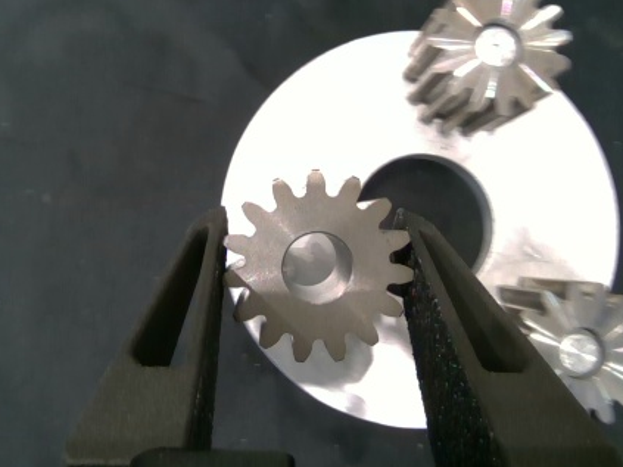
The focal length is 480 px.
> The white disc at (x=535, y=181) is less than 0.081 meters from camera, true? (Y/N)
N
> which of point (x=77, y=321) and point (x=600, y=56) does the camera see from farther away
point (x=600, y=56)
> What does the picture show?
A gripper holds a metal gear above a pale round plate with a hole in it, with other toothed metal parts at the right, on a dark surface.
> What's the straight distance from point (x=167, y=31) over to the white disc at (x=535, y=181)? (Unit: m)
0.145
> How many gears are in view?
Three gears.
> Can you tell how far point (x=167, y=31) is from the camera? (Unit: m)
0.175
